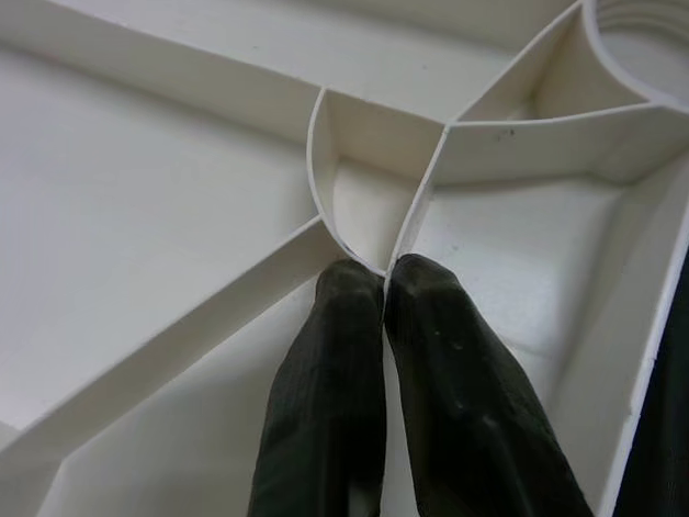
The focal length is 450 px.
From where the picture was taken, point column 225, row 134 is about 0.130 m away.
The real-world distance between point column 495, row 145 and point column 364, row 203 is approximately 0.036 m.
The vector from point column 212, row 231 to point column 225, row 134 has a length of 0.031 m.
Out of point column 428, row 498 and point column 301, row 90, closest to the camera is point column 428, row 498.
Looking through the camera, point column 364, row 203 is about 0.121 m away.
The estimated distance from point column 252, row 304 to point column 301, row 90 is 0.061 m.
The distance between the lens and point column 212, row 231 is 0.120 m.
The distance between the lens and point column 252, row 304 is 0.115 m.
